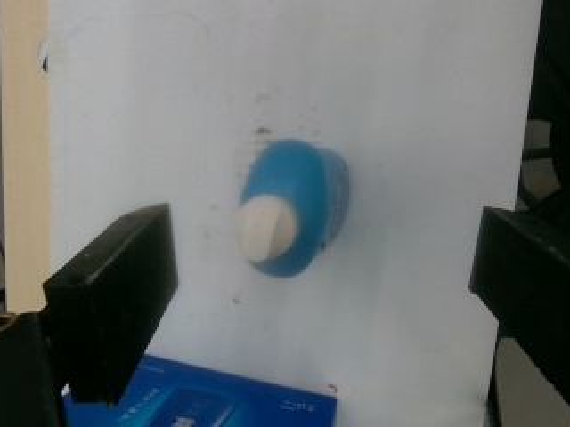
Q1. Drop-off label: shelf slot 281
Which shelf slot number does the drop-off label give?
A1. Slot 281

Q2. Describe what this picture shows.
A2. A gripper's two black jaws are open on either side of an upright container with a pale cap, with a printed item lying near the bottom edge.

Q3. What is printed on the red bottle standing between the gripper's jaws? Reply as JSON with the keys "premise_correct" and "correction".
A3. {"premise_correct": false, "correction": "The bottle between the jaws is blue, not red."}

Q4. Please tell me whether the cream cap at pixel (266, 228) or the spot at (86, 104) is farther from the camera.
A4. spot at (86, 104)

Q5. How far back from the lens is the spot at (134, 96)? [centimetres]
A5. 42.1

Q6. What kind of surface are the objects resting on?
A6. A flat white surface with some specks

